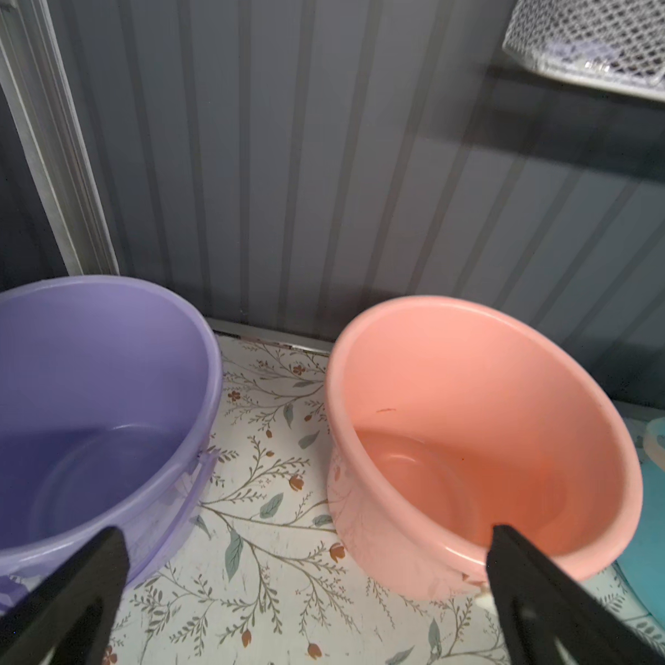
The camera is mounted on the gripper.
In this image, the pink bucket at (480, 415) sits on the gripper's right.
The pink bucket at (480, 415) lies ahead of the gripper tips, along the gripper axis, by 239 mm.
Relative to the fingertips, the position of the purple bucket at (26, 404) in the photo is higher.
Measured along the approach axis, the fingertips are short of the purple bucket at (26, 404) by 204 mm.
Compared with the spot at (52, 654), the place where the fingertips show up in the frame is higher.
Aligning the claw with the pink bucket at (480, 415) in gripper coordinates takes 178 mm right and 153 mm down.
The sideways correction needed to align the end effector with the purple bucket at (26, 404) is 244 mm left.
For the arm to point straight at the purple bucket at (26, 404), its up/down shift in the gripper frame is 113 mm down.
